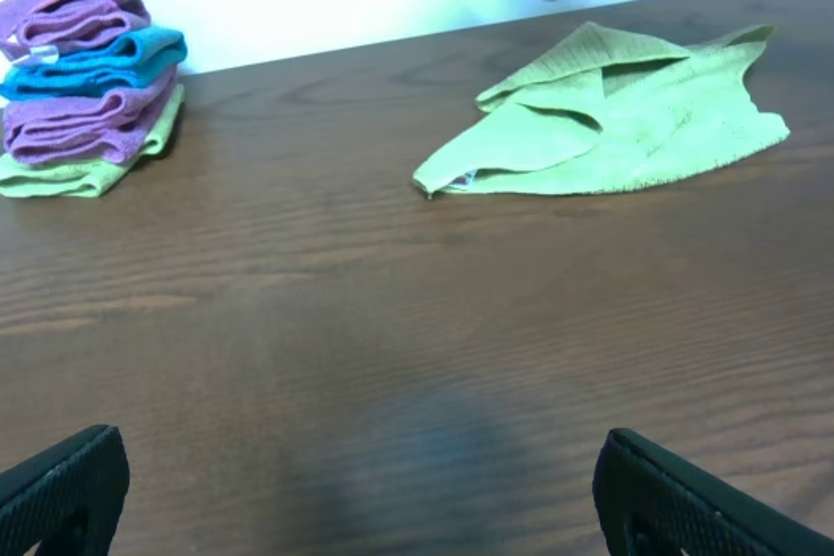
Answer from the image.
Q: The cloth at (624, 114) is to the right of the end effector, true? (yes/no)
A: yes
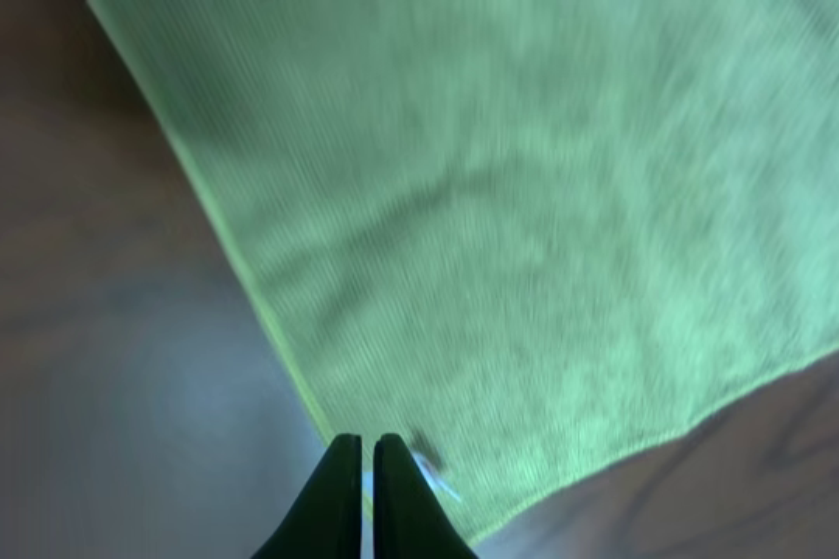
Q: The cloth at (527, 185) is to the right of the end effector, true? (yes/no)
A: yes
